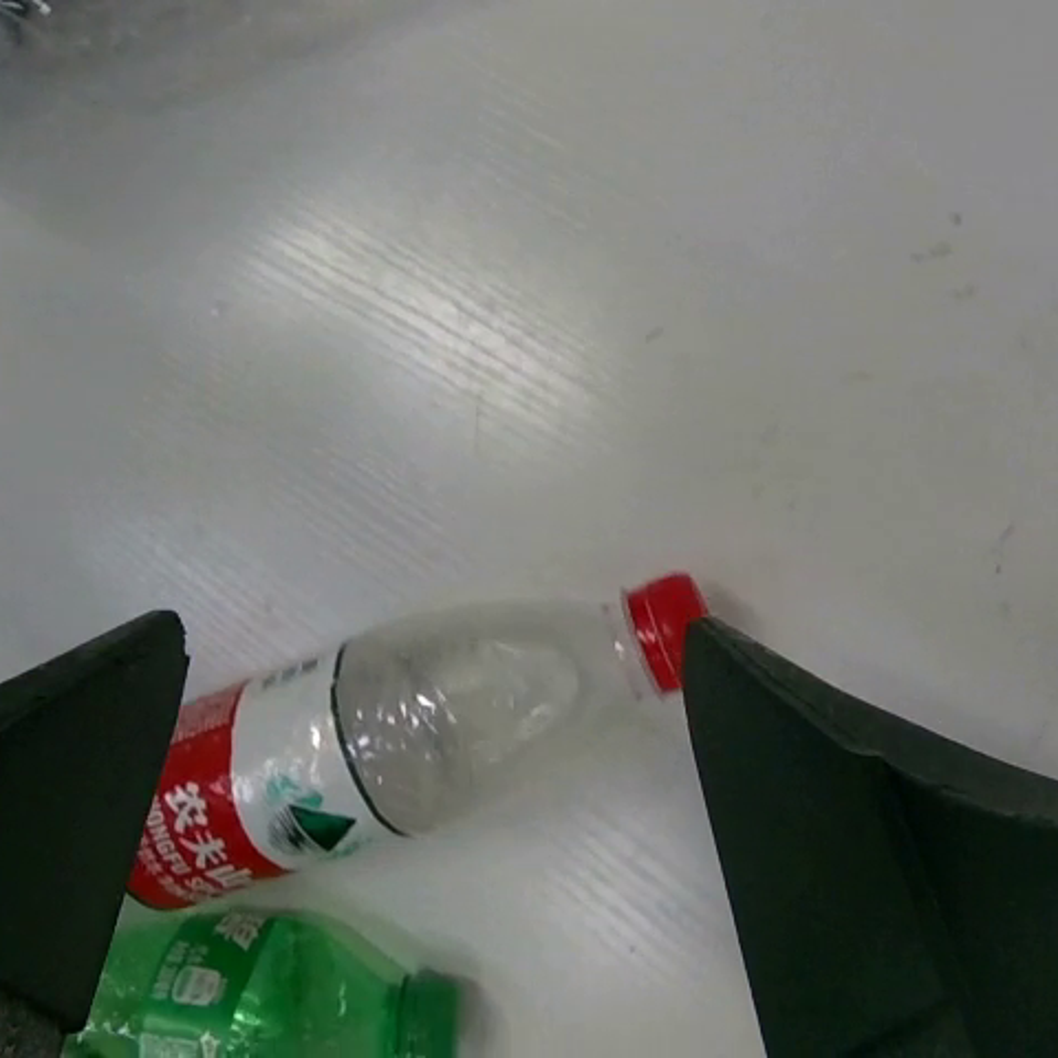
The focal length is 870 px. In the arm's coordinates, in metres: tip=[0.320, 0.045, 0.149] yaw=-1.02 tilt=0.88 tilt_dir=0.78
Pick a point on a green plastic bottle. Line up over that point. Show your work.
Green plastic bottle: at (234, 981)
Spot straight below the gripper: (559, 576)
Gap right in the image ≈ -0.096 m
Gap up in the image ≈ -0.128 m
Image right, in the arm's axes = (cos(yaw), sin(yaw)) = (cos(-1.02), sin(-1.02)) = (0.523, -0.852)
Image up, in the arm's axes = (-sin(yaw), cos(yaw)) = (0.852, 0.523)
Move = gap right × image right + gap up × image up = -0.096 × (0.523, -0.852) + (-0.128) × (0.852, 0.523) = (-0.159, 0.015) m
Goal = tip + move = (0.320, 0.045) + (-0.159, 0.015) = (0.161, 0.060) m
Length of the move = √((-0.159)² + 0.015²) = 0.160 m
Lined up before moving (within 0.02 m)? 0.160 ≥ 0.02, so no
